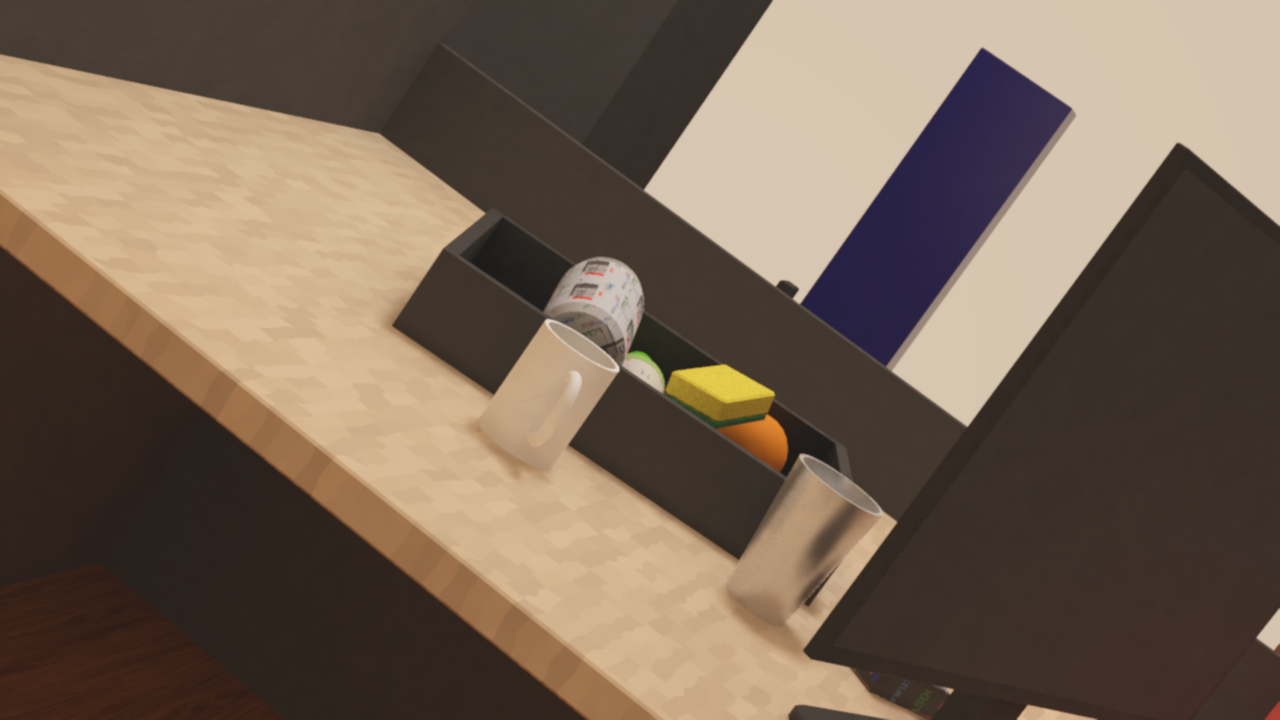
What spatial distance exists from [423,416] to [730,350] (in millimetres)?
813

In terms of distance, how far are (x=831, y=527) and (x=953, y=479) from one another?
1.215ft

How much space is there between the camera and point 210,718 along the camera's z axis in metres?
2.223

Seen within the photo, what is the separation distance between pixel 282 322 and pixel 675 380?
404mm

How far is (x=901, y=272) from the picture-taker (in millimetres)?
4731

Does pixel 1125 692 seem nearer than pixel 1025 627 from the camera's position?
No

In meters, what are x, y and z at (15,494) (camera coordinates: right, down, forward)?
(-0.654, 0.141, 2.081)

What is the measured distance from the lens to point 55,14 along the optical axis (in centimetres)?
159.3

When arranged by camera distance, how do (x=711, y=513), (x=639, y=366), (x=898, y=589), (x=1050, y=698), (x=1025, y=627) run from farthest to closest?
(x=639, y=366)
(x=711, y=513)
(x=1050, y=698)
(x=1025, y=627)
(x=898, y=589)

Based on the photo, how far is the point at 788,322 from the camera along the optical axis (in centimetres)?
215.4

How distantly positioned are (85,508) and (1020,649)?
132.1 cm

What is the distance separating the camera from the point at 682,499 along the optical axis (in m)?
1.577

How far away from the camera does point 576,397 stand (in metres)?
1.447

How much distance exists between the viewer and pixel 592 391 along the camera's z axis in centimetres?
145.2

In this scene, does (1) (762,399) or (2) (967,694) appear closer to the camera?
(2) (967,694)

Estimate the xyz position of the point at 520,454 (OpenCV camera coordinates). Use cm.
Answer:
(-8.7, 6.9, 145.3)

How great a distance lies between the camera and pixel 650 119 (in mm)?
3158
